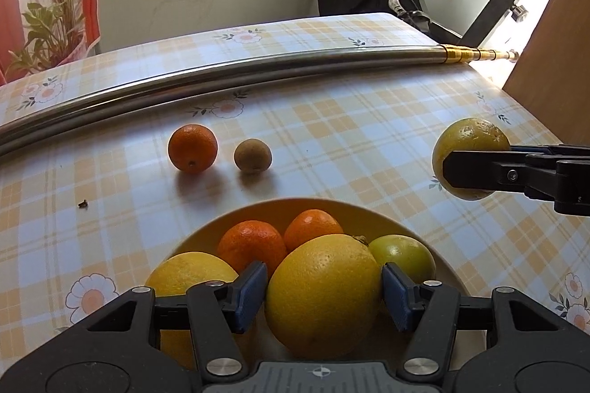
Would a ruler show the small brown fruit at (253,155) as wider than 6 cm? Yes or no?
no

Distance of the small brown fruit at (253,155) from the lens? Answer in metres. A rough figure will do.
0.24 m

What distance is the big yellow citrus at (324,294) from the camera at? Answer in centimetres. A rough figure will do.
12 cm

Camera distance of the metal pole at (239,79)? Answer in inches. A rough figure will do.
12 in

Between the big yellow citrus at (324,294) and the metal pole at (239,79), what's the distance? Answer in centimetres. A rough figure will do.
26 cm

